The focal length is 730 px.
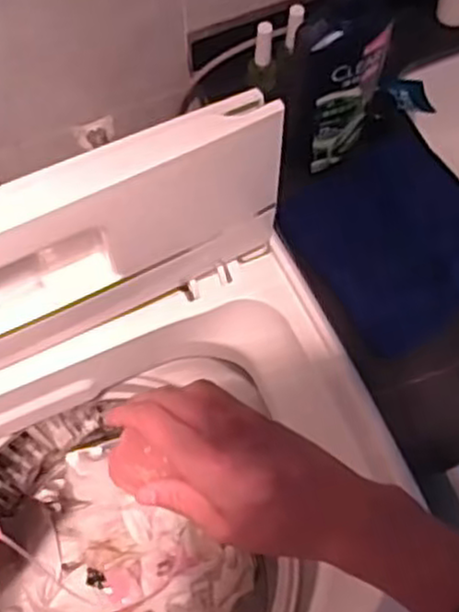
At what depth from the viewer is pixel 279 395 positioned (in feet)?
2.07

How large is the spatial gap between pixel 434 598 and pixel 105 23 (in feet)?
1.99

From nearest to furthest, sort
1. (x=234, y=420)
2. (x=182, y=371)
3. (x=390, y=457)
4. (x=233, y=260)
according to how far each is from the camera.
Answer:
(x=234, y=420) → (x=390, y=457) → (x=233, y=260) → (x=182, y=371)

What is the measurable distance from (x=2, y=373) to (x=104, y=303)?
110 mm

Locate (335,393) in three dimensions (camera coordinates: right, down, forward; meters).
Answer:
(0.085, 0.071, 0.592)

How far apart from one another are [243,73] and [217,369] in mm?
319

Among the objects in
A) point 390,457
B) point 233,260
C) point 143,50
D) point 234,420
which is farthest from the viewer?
point 143,50

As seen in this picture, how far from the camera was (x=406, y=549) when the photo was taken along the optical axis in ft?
1.21

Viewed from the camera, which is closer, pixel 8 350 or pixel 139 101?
pixel 8 350

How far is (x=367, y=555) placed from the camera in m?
0.37

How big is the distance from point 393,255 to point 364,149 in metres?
0.12

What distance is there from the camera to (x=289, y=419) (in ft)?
2.05

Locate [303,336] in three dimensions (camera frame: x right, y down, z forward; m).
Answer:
(0.062, 0.026, 0.610)

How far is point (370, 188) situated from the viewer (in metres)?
0.72

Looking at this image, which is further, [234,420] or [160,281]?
[160,281]

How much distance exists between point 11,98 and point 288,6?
294 millimetres

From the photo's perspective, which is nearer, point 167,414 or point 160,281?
point 167,414

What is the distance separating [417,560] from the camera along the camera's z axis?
1.199 feet

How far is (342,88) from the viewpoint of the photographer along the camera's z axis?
63.7 cm

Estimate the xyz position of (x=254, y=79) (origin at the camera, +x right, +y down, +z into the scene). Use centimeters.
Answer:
(2.6, -23.8, 79.3)

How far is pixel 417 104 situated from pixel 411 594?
575 millimetres

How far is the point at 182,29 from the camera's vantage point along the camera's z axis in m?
0.77

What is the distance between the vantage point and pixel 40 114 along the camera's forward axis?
2.592 feet
